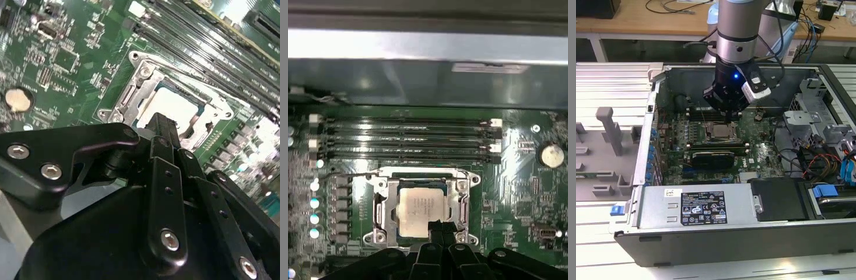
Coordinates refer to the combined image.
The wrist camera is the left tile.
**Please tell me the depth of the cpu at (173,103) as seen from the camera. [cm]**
Depth: 19 cm.

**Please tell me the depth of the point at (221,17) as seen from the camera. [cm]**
Depth: 17 cm.

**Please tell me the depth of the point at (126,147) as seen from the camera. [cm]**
Depth: 11 cm.

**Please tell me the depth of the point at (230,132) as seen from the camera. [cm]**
Depth: 21 cm.

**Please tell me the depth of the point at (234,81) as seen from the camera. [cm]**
Depth: 19 cm.

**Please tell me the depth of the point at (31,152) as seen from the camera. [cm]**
Depth: 7 cm.

